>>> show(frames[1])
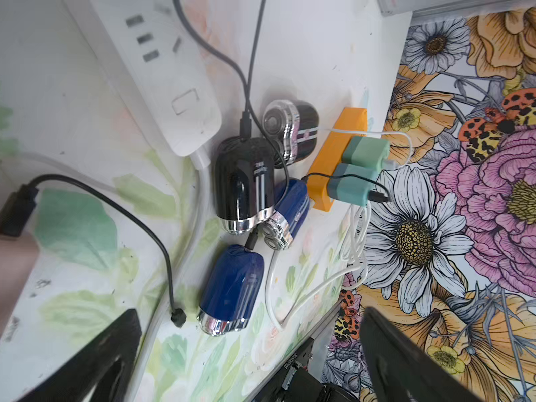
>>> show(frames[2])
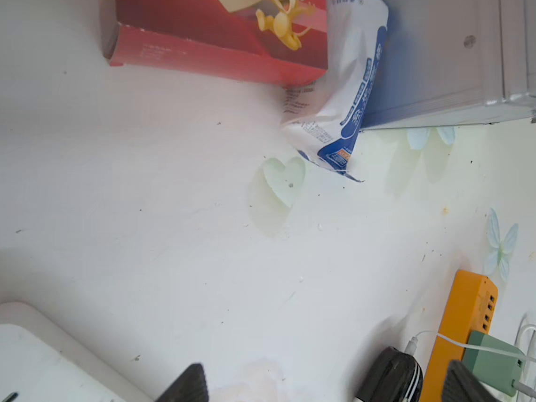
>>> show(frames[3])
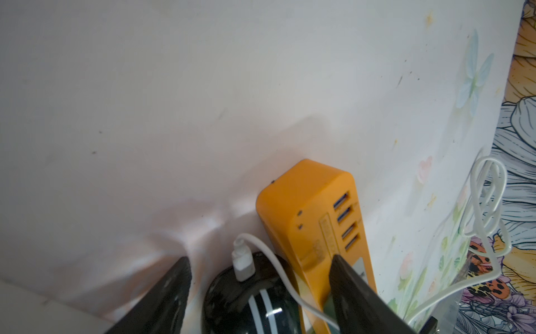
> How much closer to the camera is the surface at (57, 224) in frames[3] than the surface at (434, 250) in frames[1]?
0.511 metres
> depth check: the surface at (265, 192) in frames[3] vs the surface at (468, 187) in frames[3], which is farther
the surface at (468, 187) in frames[3]
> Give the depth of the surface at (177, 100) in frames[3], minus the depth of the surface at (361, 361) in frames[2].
-0.184 metres
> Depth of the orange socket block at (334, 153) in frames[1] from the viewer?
0.310 metres
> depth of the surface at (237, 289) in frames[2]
0.208 metres
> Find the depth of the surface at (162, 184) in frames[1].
0.144 metres
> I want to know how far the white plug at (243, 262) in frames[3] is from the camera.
0.098 metres
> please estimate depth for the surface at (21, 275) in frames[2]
0.160 metres
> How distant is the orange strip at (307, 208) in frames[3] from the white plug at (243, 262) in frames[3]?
0.043 metres
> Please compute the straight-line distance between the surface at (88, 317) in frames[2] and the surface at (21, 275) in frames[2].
0.032 metres
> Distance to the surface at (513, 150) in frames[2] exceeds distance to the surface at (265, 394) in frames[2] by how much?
0.183 metres
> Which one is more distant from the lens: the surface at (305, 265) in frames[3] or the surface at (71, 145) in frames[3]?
the surface at (305, 265) in frames[3]
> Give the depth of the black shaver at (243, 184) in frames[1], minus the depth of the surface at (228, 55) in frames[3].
0.082 metres
